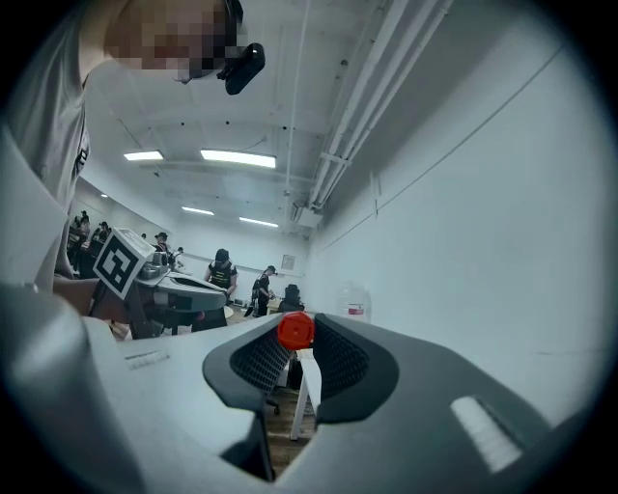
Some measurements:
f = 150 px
Prompt: Less than 20ft between the lens and the surface at (288,293)? Yes or no?
Response: yes

Prompt: Less than 20ft between the lens and the surface at (336,217)? Yes or no?
Response: yes

Prompt: Less than 10ft between the lens and the surface at (280,304)? Yes or no?
Response: yes

Prompt: Less than 7.8ft between the lens and the surface at (183,187)? Yes or no?
Response: no

Prompt: Less than 18ft between the lens and the surface at (265,148)? Yes or no?
Response: yes

Prompt: Less than 11ft between the lens and the surface at (362,224)? Yes or no?
Response: yes

